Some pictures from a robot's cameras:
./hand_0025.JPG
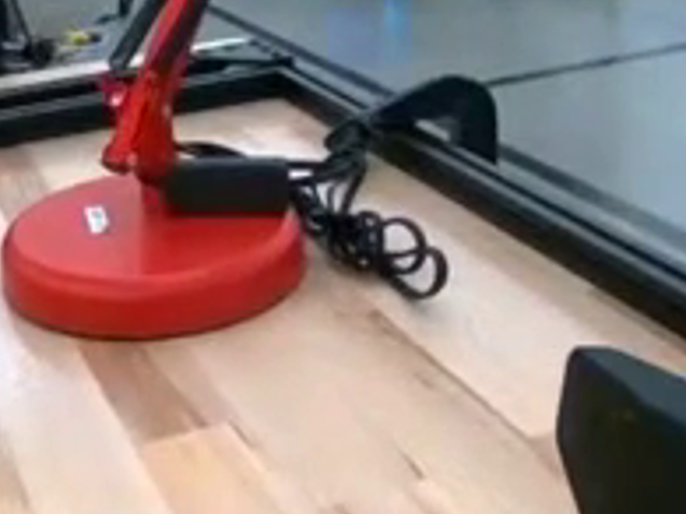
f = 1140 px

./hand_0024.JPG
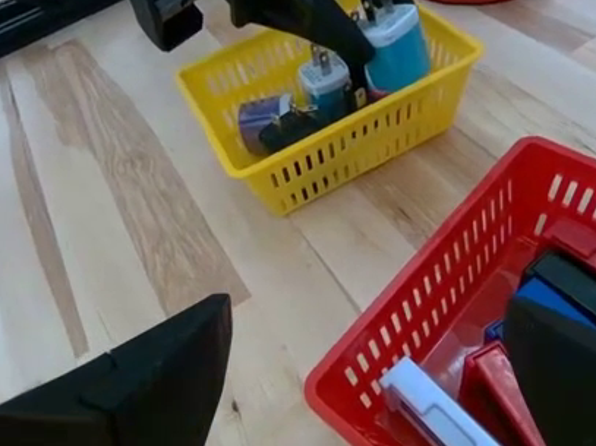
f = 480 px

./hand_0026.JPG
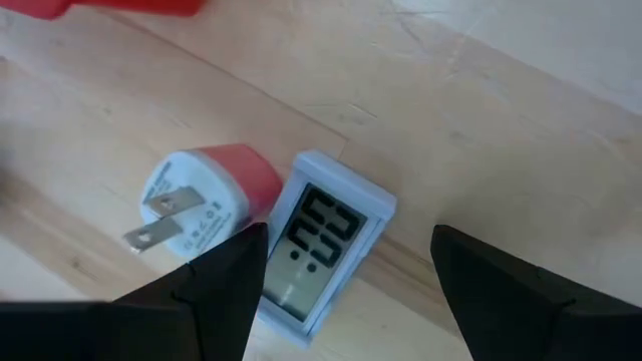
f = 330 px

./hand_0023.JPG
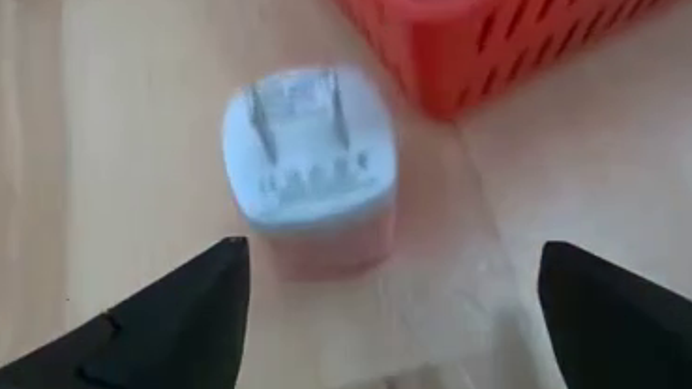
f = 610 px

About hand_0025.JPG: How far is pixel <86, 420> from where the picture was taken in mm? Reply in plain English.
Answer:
The distance from the camera to pixel <86, 420> is 442 millimeters.
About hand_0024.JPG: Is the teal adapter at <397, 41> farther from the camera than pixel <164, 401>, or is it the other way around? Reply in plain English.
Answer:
Of the teal adapter at <397, 41> and pixel <164, 401>, the one farther from the camera is the teal adapter at <397, 41>.
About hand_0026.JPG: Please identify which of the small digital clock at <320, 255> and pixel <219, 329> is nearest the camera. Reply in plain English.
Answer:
In the depth comparison of the small digital clock at <320, 255> and pixel <219, 329>, the closer one is pixel <219, 329>.
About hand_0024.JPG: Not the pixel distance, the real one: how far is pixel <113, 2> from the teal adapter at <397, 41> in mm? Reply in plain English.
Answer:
The distance separating pixel <113, 2> and the teal adapter at <397, 41> is roughly 394 millimeters.
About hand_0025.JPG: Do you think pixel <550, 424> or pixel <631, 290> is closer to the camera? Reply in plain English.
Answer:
Comparing pixel <550, 424> with pixel <631, 290>, the nearer to the camera is pixel <550, 424>.
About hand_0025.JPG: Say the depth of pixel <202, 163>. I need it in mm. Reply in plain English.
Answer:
Pixel <202, 163> lies at roughly 553 millimeters from the camera.
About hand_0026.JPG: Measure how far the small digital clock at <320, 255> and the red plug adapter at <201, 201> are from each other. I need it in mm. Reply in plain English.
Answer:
From the small digital clock at <320, 255> to the red plug adapter at <201, 201> it is 43 millimeters.
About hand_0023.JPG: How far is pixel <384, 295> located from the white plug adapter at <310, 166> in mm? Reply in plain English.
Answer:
Measured point to point, pixel <384, 295> and the white plug adapter at <310, 166> are 39 millimeters apart.
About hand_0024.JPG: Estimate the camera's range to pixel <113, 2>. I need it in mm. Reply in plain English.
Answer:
Along the camera's viewing axis, pixel <113, 2> is 516 millimeters out.
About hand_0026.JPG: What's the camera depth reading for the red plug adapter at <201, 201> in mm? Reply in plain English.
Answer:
The z-distance from the camera to the red plug adapter at <201, 201> is 92 millimeters.
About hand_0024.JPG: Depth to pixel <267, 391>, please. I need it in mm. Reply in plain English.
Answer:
Seen from the camera, pixel <267, 391> lies at a depth of 227 millimeters.
